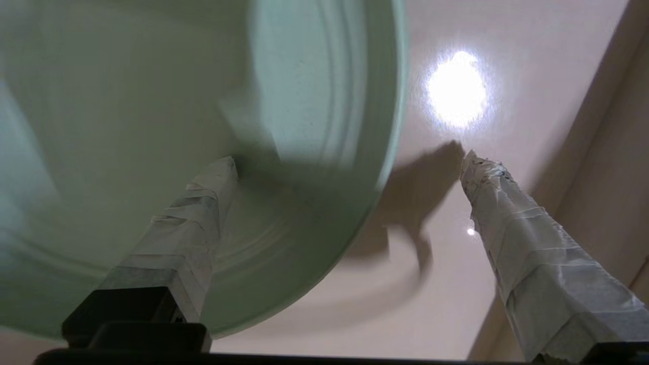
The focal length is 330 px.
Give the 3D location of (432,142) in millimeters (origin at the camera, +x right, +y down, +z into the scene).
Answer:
(40, -16, 125)

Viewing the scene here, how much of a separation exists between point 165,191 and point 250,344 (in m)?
0.086

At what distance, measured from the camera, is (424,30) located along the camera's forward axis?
0.356 feet

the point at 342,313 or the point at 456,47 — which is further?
the point at 342,313

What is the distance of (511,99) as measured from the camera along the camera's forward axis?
0.382 feet

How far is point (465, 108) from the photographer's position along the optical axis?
0.119m

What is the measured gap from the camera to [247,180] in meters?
0.129

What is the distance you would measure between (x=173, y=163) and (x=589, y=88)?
0.513 ft

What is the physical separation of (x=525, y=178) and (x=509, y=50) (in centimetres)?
5.0

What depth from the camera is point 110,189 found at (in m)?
0.131

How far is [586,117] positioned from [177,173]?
0.156 m

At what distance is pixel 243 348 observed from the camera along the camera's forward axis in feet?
0.527

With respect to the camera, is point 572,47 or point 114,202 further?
point 114,202

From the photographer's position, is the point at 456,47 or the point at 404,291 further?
the point at 404,291

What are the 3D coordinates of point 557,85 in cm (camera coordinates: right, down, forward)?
(8.1, -3.5, 11.4)

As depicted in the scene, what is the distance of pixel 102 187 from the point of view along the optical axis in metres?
0.131

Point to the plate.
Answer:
(151, 126)

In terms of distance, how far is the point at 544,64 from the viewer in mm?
111
